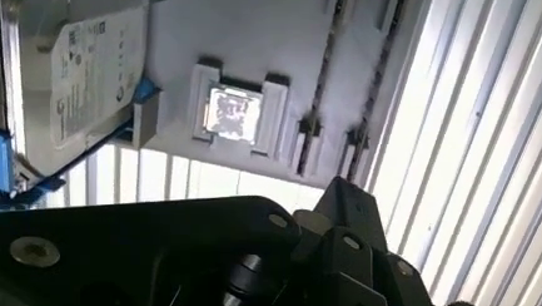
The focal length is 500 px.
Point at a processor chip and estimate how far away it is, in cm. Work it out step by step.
Pixel: (234, 108)
Edge pixels: (207, 108), (259, 118)
Apparent span = sqrt((259 - 207)**2 + (118 - 108)**2) = 53 px
True span ~ 3.6 cm
Distance = focal length * true span / apparent span = 500 * 3.6 / 53 = 34.0 cm
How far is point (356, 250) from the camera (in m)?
0.119
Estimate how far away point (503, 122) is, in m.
0.363
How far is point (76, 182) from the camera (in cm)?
39.1
